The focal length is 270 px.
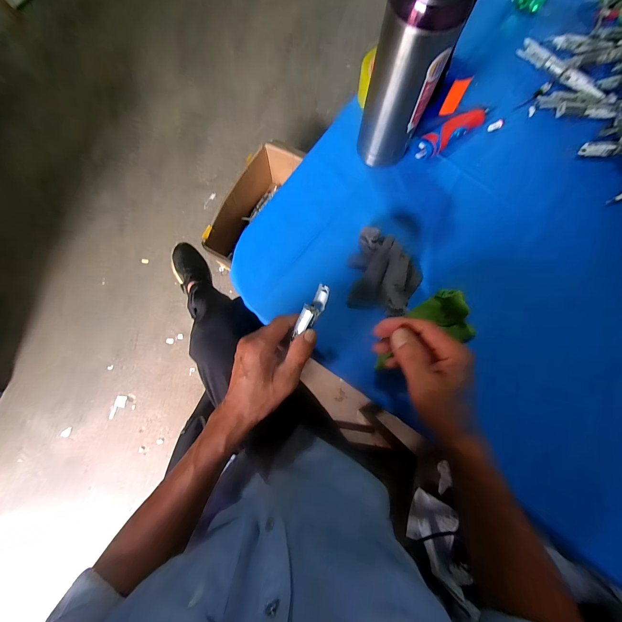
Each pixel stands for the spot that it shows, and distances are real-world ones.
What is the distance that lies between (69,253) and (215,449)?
126.7 centimetres

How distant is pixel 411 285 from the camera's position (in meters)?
0.400

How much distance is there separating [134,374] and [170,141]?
0.973 m

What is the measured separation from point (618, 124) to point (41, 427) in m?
1.692

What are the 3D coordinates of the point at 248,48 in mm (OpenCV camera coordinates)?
(-275, -1148, 1178)

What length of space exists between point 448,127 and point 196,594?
63.6 centimetres

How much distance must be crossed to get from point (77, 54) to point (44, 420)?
62.66 inches

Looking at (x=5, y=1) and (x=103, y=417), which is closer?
(x=103, y=417)

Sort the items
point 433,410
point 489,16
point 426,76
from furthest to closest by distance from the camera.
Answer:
point 489,16 > point 426,76 > point 433,410

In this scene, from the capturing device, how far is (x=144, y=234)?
3.526 ft

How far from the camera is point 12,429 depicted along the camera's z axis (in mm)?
949

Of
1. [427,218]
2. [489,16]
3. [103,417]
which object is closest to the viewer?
[427,218]

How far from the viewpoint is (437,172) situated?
0.433 meters

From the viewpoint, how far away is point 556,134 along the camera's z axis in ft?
1.475

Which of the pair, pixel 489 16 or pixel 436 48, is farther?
pixel 489 16

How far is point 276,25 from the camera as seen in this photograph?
1.198 metres

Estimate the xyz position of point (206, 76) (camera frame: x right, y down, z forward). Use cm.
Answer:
(-45.7, -102.1, 117.2)

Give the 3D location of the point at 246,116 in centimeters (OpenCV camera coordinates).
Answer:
(-28.2, -85.3, 117.9)

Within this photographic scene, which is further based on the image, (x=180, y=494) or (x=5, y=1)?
(x=5, y=1)

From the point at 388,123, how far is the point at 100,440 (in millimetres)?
1275

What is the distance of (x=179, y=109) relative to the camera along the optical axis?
1.168 meters

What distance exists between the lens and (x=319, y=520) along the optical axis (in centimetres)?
32.5

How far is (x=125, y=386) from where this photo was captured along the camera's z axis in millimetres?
997
